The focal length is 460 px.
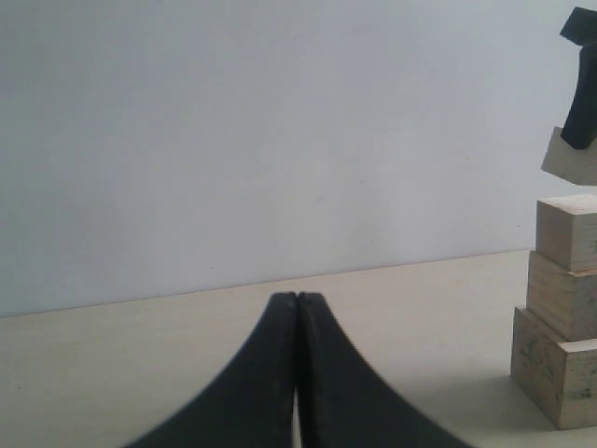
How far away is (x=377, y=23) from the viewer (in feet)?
2.112

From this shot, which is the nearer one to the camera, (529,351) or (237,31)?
(529,351)

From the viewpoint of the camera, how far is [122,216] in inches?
26.53

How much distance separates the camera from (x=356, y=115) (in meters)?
0.676

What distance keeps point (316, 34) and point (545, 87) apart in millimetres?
360

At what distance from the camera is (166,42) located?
61.5 centimetres

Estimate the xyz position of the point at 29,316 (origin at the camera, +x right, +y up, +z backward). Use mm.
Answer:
(-393, -167, -683)

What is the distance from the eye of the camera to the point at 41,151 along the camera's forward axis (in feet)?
2.079

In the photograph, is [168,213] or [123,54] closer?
[123,54]

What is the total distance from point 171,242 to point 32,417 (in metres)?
0.285

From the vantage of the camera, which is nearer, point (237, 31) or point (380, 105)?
point (237, 31)

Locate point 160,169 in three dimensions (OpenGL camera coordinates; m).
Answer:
(-0.195, 0.049, -0.662)

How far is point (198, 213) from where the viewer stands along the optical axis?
2.255 ft

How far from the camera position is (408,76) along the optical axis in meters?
0.670

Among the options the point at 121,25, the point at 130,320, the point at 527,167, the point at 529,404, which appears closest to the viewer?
the point at 529,404

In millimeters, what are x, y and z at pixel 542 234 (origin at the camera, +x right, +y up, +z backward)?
(220, -28, -415)

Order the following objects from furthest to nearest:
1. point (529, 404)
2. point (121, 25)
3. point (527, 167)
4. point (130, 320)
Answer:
point (527, 167), point (130, 320), point (121, 25), point (529, 404)

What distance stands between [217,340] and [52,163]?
0.334m

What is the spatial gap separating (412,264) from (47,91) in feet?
1.949

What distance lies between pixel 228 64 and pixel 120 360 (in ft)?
1.326

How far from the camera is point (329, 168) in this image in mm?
694

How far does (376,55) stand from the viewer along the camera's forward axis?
65.6 cm

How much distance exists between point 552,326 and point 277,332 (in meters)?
0.399
